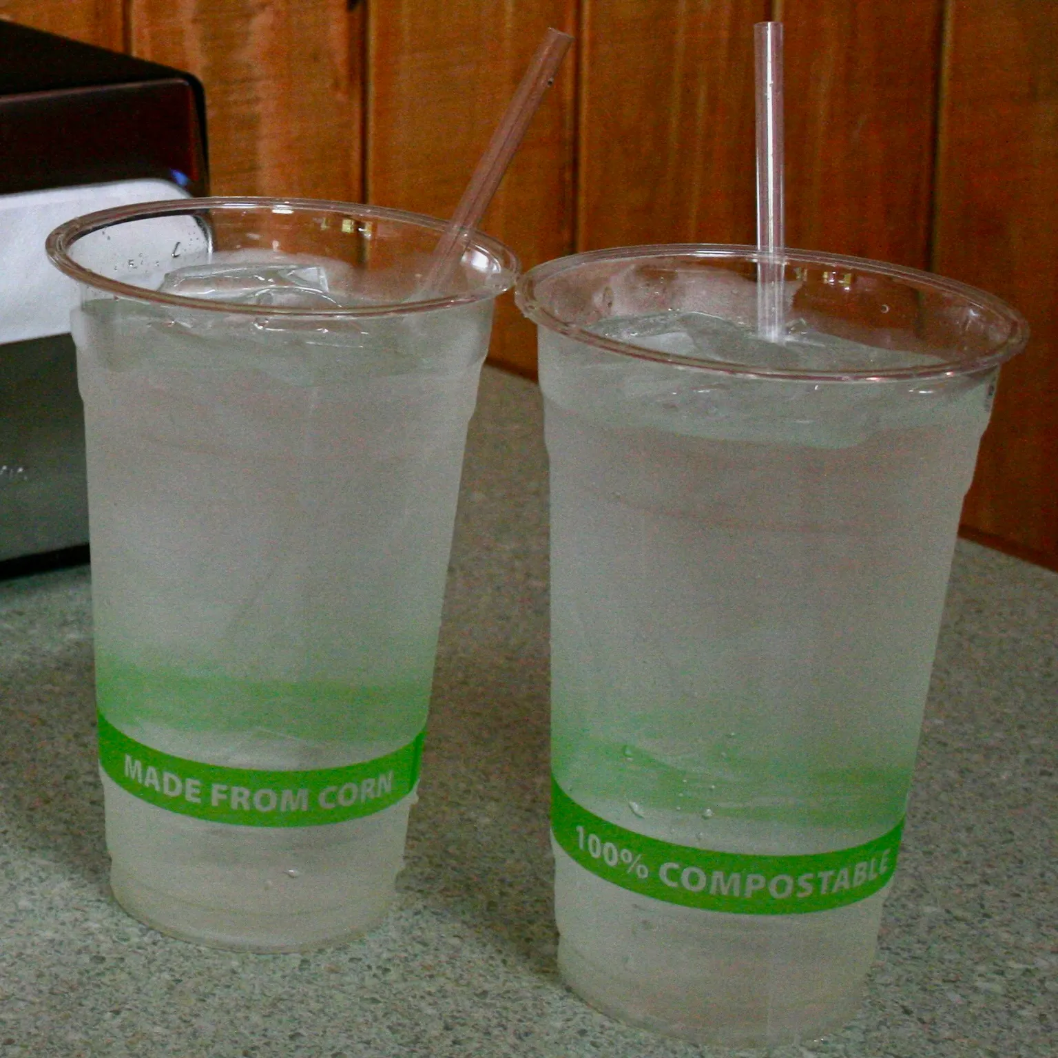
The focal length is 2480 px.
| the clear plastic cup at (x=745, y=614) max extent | 6 inches |
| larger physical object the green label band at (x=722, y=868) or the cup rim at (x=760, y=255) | the cup rim |
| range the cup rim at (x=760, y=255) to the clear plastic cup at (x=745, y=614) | 3 inches |
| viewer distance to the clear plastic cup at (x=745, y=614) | 18 inches |
